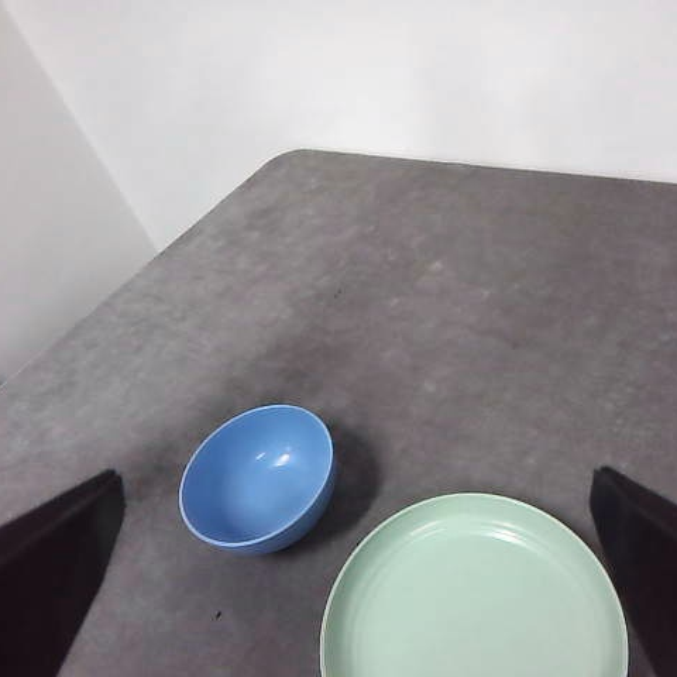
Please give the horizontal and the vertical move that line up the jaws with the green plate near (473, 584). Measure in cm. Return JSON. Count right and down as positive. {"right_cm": 8.3, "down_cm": 25.9}
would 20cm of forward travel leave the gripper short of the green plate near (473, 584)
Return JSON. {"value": true}
